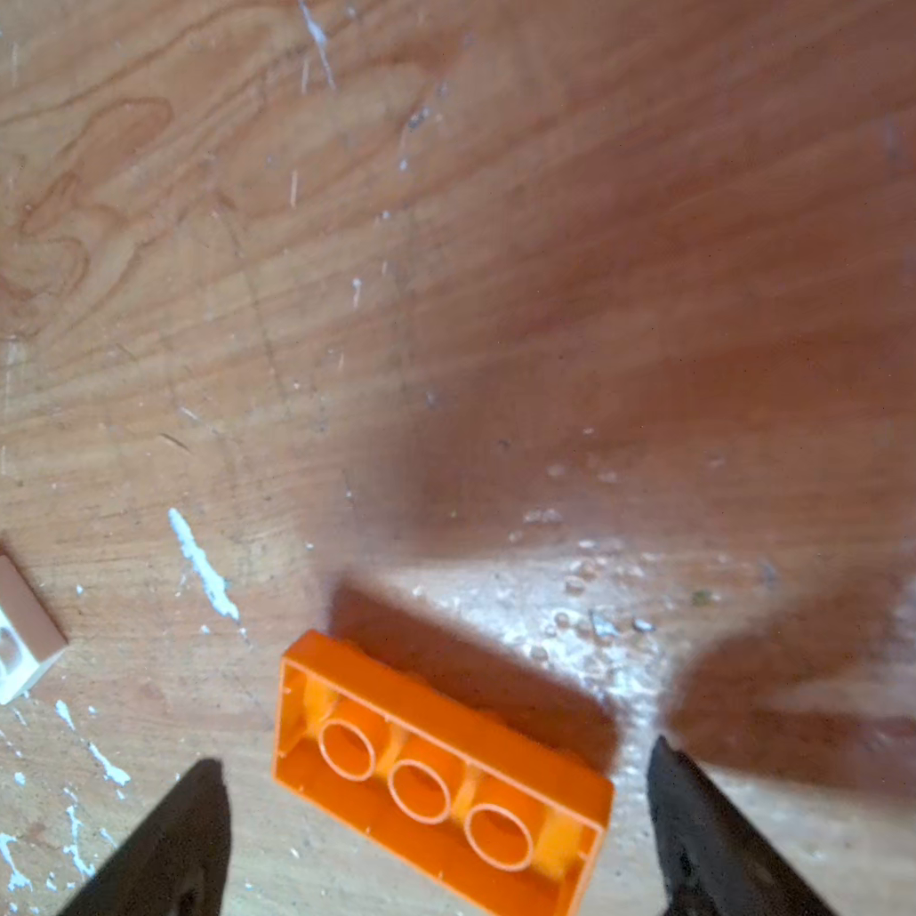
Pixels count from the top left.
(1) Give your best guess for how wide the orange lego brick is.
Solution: The orange lego brick is approximately 0.033 metres in width.
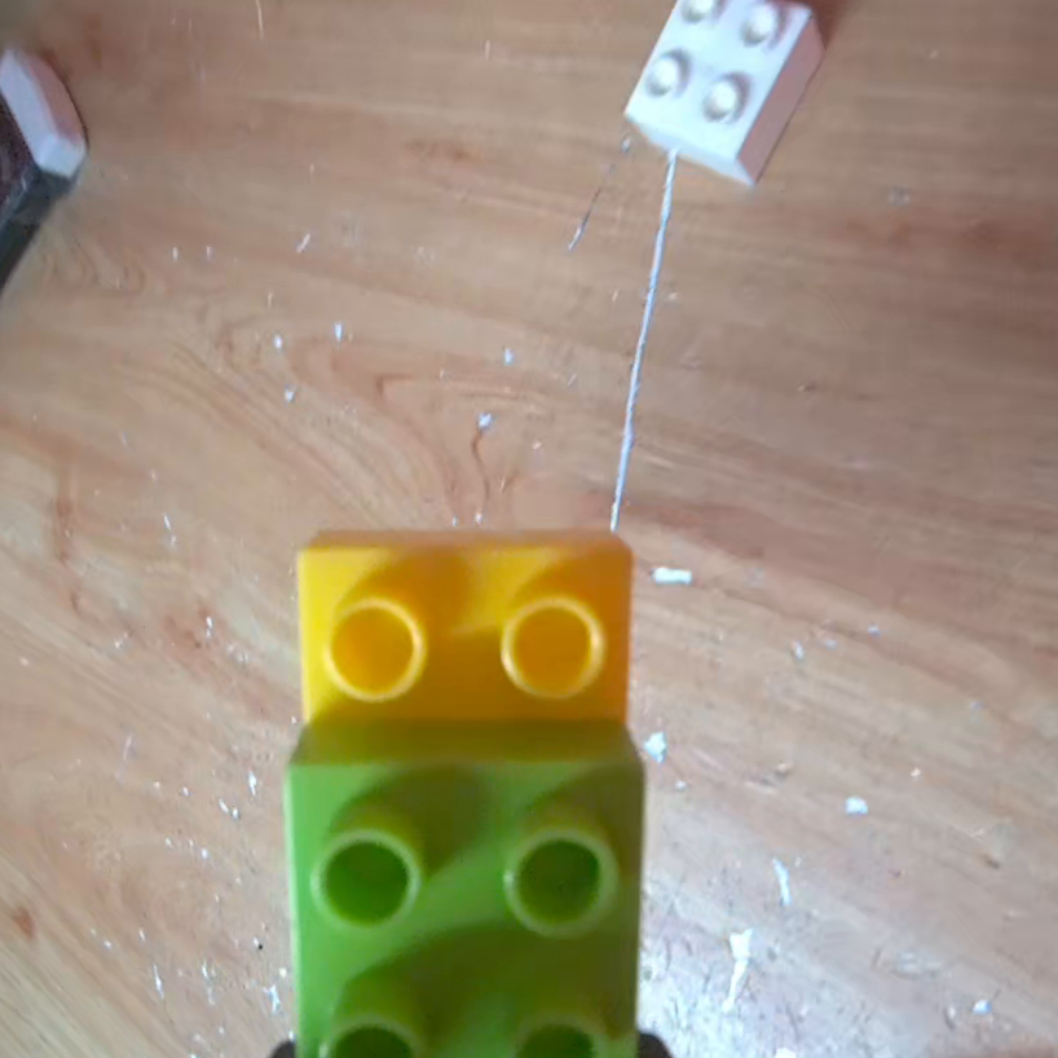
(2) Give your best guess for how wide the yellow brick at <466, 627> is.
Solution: The yellow brick at <466, 627> is approximately 0.015 metres in width.
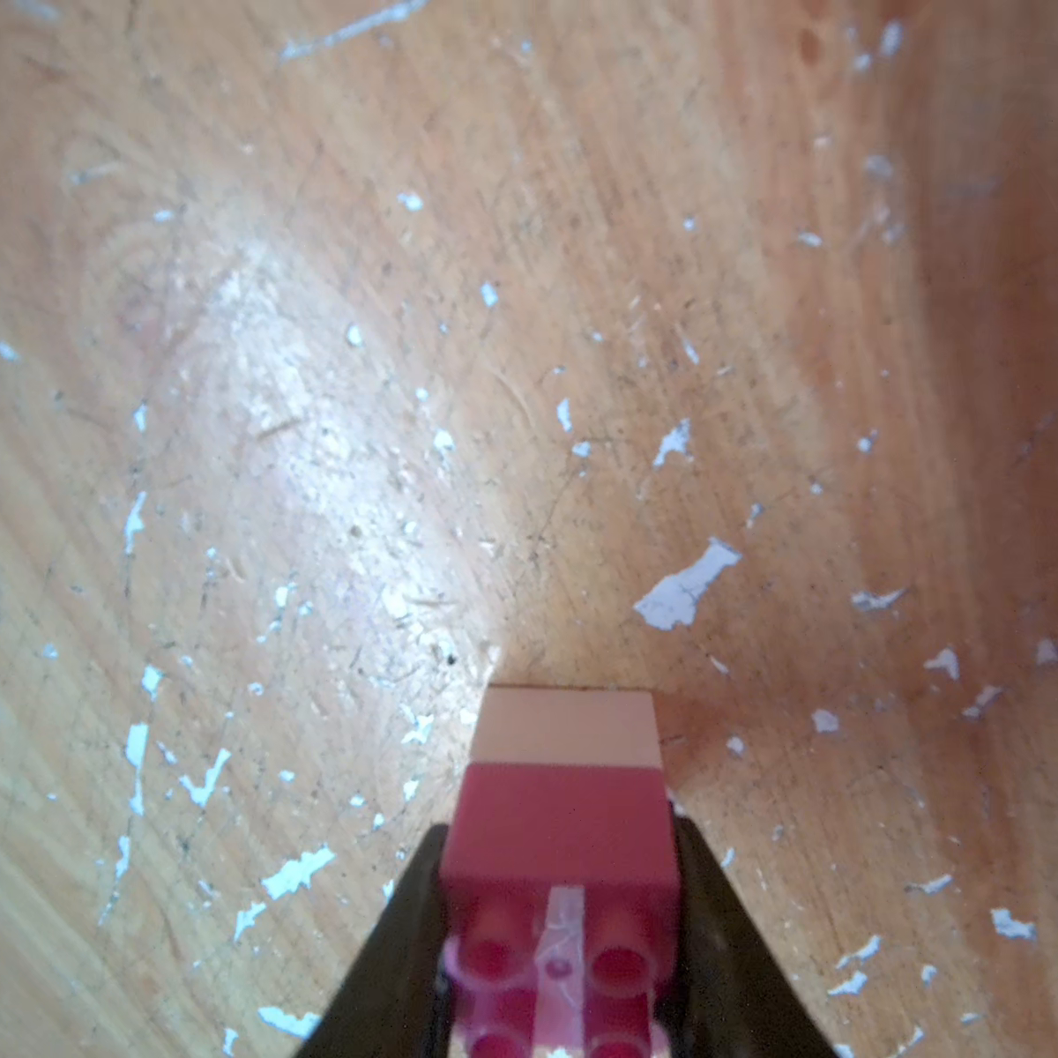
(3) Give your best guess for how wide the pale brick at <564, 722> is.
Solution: The pale brick at <564, 722> is approximately 0.012 metres in width.
